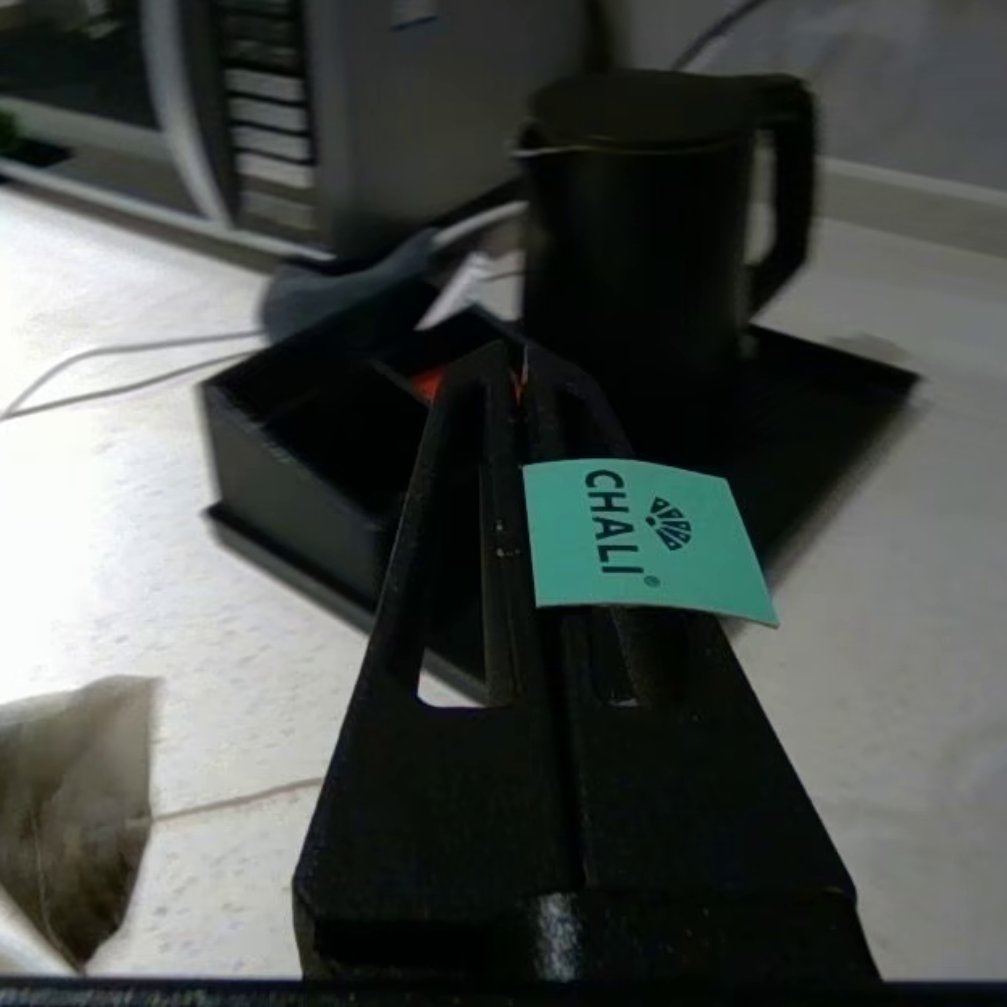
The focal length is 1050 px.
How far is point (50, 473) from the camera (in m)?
0.59
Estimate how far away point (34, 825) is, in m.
0.40
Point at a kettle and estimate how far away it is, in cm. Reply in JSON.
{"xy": [651, 291], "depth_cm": 52.1}
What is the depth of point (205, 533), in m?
0.54
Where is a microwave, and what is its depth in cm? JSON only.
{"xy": [255, 28], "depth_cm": 65.7}
